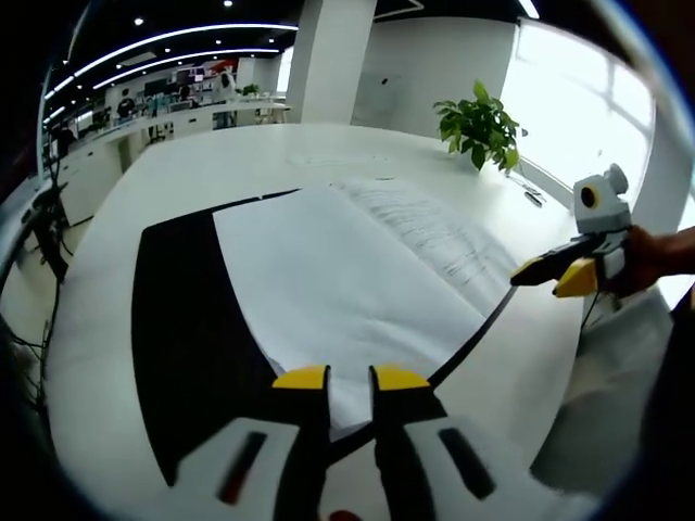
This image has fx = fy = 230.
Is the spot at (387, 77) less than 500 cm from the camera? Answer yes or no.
yes
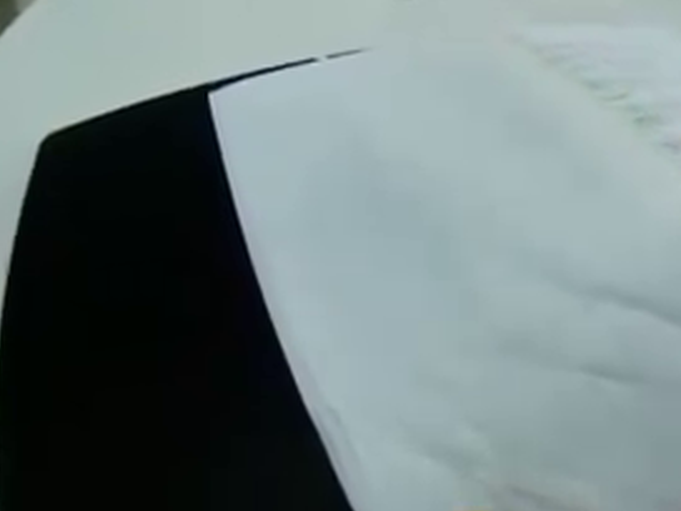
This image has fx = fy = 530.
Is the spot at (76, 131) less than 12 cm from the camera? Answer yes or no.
no
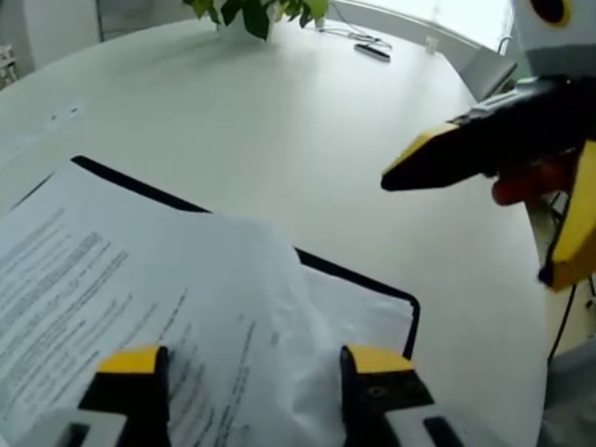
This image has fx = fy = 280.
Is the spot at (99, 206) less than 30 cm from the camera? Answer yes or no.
yes
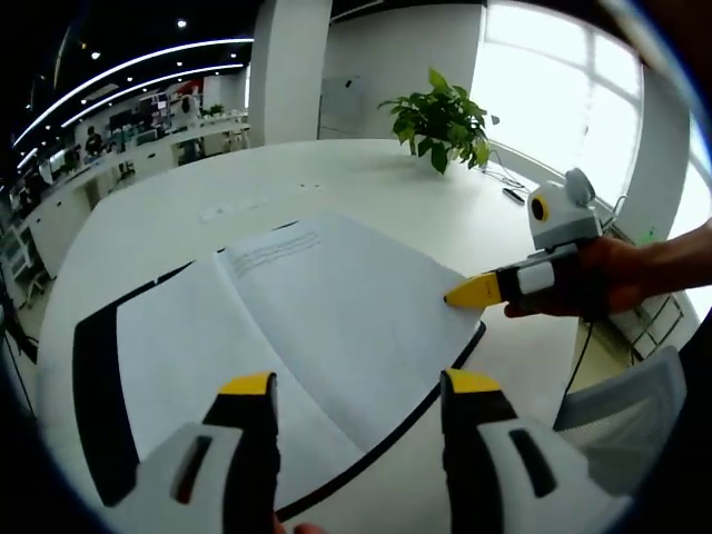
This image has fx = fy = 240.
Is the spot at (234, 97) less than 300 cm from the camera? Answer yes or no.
no
